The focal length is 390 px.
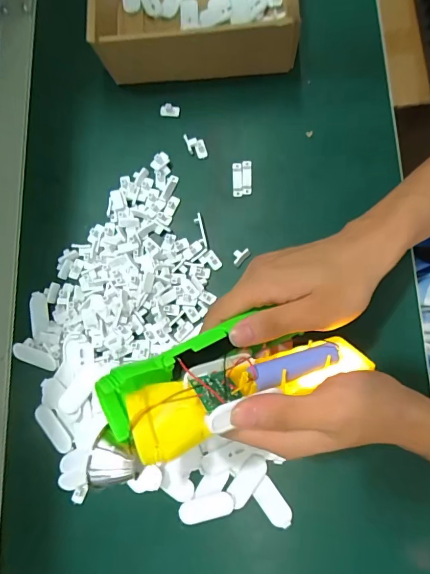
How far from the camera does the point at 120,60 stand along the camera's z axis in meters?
0.39

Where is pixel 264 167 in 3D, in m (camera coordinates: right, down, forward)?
(0.053, -0.126, 0.402)

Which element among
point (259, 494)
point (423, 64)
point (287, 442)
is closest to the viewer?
point (287, 442)

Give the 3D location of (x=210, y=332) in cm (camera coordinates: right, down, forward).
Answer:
(-0.2, 3.0, 26.2)

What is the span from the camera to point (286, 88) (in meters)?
0.42

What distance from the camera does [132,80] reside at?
1.393 feet

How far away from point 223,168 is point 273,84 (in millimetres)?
116

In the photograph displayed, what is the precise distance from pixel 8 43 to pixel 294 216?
39.9 centimetres

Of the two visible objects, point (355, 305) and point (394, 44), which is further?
point (394, 44)

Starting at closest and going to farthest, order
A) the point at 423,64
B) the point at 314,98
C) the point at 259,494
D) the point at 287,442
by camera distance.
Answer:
the point at 287,442 < the point at 259,494 < the point at 314,98 < the point at 423,64

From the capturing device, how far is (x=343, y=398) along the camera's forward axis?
21.4 cm

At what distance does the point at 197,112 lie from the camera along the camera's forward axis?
419 millimetres

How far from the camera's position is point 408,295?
35.5 centimetres

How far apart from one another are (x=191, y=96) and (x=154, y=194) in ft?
0.39

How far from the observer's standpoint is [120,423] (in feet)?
0.81

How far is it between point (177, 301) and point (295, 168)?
0.607 feet

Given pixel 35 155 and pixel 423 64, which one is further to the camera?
pixel 423 64

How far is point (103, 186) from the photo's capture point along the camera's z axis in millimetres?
419

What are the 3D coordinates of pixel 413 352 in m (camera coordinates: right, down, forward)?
(0.186, 0.061, 0.349)

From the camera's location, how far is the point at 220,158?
0.41 m

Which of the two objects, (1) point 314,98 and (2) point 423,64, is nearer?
(1) point 314,98

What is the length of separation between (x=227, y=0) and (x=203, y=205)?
0.24m

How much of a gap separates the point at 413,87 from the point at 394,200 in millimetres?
507
